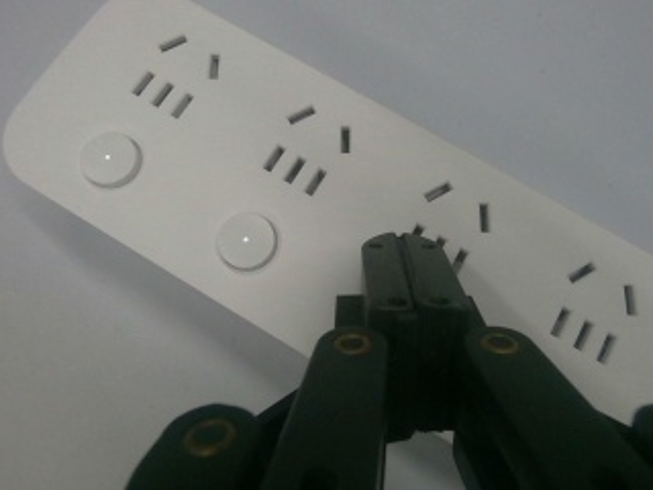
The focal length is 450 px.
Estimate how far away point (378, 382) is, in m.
0.062
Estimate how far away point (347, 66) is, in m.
0.156
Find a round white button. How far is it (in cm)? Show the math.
Location: (109, 152)
Edge pixels: (82, 160), (139, 160)
Size in pixels = 139 - 82 = 57 px
Actual size ≈ 1.5 cm
Depth = focal length · actual size / size in pixels = 450 · 1.5 / 57 = 11.8 cm
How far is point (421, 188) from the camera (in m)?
0.114
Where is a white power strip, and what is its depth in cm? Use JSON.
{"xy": [217, 156], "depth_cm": 11.4}
